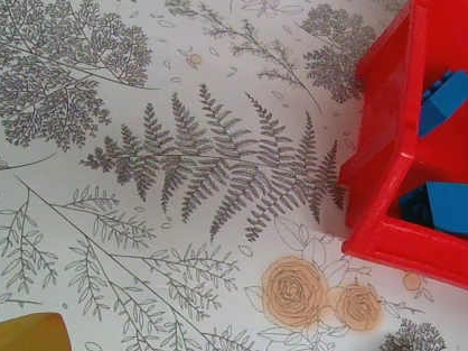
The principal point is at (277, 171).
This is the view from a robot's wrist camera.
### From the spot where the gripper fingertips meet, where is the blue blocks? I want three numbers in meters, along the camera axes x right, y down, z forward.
0.106, -0.012, 0.172

